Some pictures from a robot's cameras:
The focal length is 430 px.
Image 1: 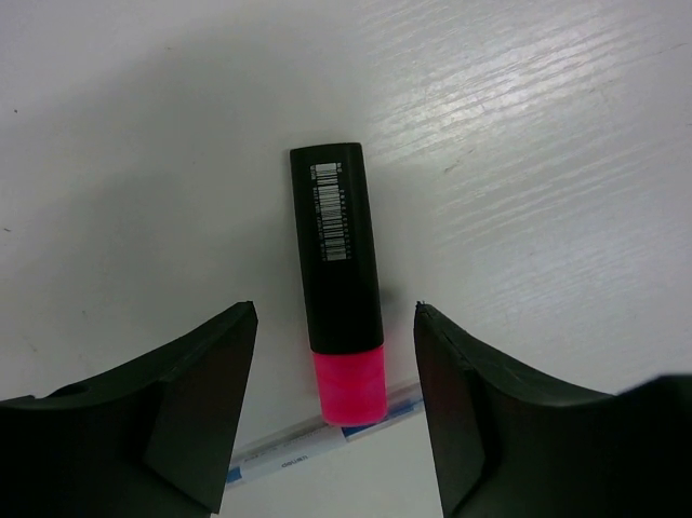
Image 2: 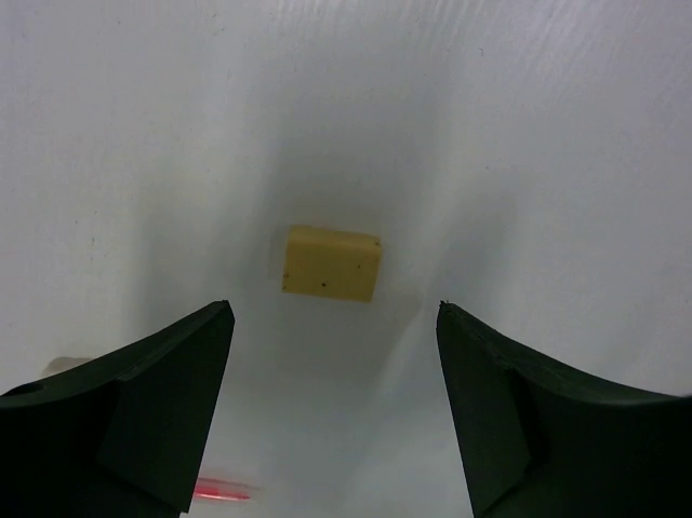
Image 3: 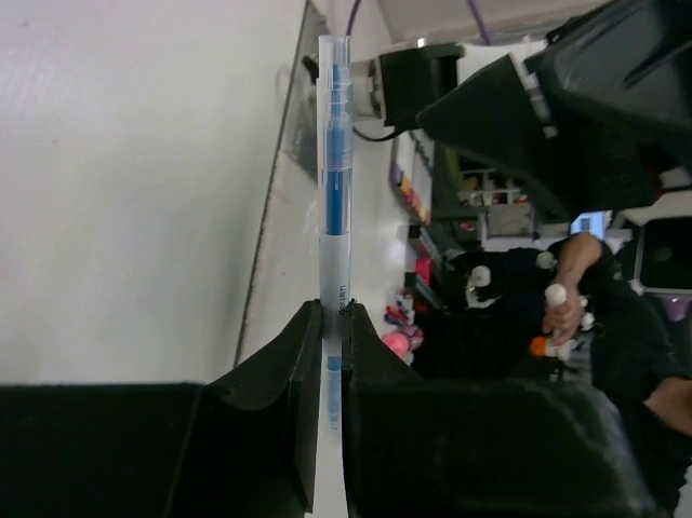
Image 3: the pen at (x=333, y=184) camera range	12.1cm
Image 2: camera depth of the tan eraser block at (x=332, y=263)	14.4cm
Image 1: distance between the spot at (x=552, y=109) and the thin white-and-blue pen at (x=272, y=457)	17.6cm
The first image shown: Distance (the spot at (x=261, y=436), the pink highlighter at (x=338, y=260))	9.1cm
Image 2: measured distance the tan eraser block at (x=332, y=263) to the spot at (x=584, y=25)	10.5cm
